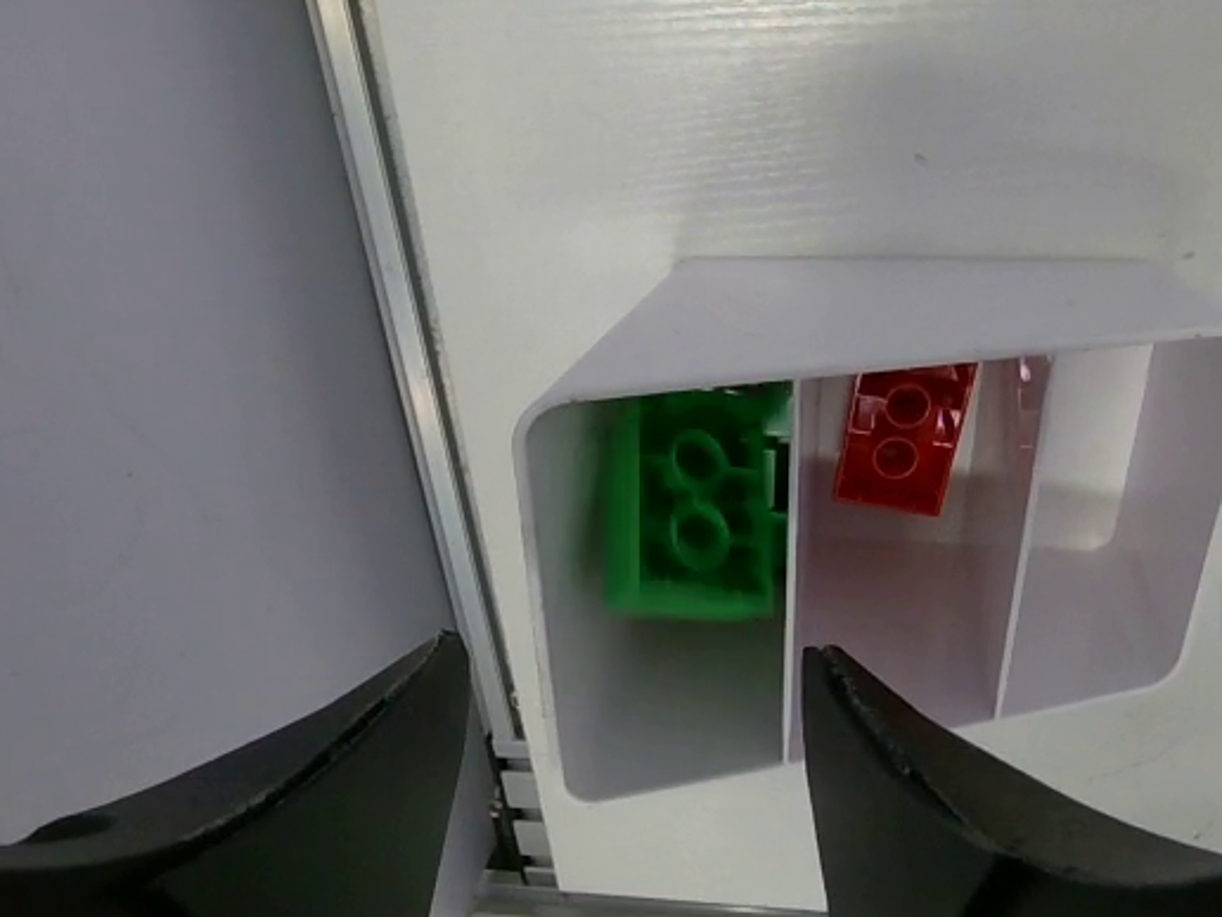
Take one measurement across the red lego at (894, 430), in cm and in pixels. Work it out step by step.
Physical size ~ 3.2 cm
Edges: (849, 421), (958, 444)
Apparent size = sqrt((958 - 849)**2 + (444 - 421)**2) = 111 px
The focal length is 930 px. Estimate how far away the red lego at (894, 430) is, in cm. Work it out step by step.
Distance from the camera = focal length * physical size / apparent size = 930 * 3.2 / 111 = 26.8 cm
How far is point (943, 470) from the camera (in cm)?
26.9
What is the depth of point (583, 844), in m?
0.403
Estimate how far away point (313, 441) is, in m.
0.302
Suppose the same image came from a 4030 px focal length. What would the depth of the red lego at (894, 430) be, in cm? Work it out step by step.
Distance from the camera = focal length * physical size / apparent size = 4030 * 3.2 / 111 = 116.2 cm
